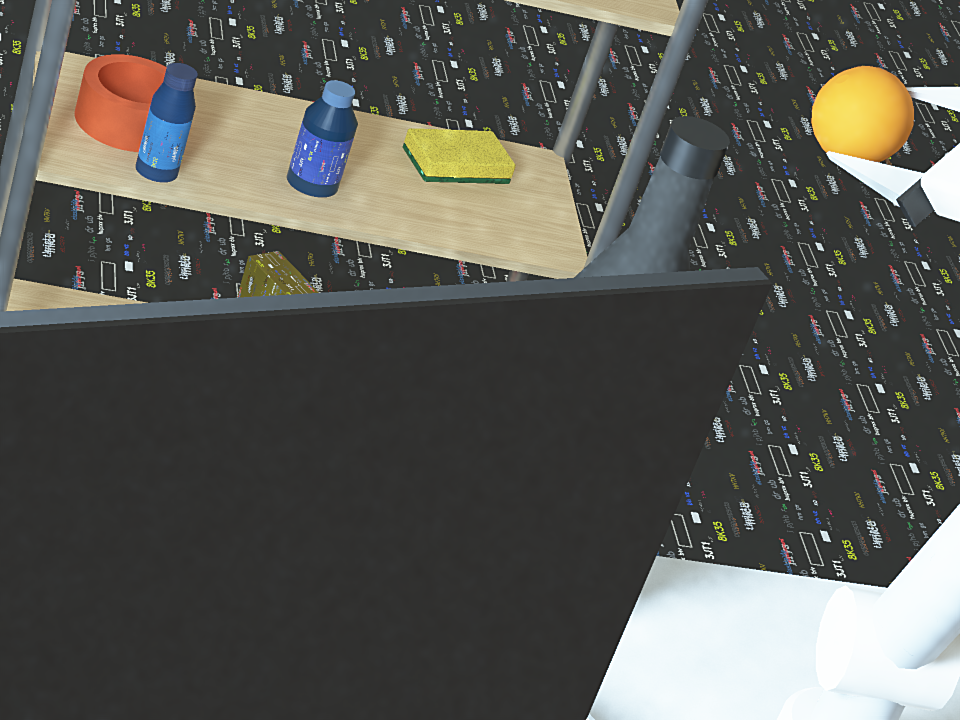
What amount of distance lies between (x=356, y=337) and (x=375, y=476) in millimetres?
53

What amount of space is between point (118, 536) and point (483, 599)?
0.438 ft

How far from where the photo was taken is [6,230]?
2.46 m

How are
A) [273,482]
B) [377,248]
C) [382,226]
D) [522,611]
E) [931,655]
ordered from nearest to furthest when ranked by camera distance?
1. [273,482]
2. [522,611]
3. [931,655]
4. [382,226]
5. [377,248]

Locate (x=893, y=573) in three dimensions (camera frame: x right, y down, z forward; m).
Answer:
(0.458, 0.236, 2.828)

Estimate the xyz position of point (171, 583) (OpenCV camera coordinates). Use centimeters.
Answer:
(-8.3, 6.0, 68.6)

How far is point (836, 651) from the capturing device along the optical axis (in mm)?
1289

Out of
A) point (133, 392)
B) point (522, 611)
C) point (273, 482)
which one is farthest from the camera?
point (522, 611)

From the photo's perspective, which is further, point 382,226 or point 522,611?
point 382,226

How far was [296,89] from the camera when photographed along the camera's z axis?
3321 mm

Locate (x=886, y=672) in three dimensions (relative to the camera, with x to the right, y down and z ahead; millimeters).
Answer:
(203, 156, 1274)

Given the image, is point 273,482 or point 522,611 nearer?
point 273,482

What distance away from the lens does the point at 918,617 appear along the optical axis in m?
1.24

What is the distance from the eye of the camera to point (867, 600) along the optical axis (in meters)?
1.28

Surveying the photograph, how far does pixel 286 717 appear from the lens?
2.447ft

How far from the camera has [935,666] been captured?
4.187 feet

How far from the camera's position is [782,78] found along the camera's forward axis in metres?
3.77

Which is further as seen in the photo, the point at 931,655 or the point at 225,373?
the point at 931,655

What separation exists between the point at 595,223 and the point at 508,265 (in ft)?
2.40

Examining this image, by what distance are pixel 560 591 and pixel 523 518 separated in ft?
0.13

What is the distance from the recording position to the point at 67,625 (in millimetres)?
677

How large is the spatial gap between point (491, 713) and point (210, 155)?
5.892ft

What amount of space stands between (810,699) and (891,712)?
0.182 ft
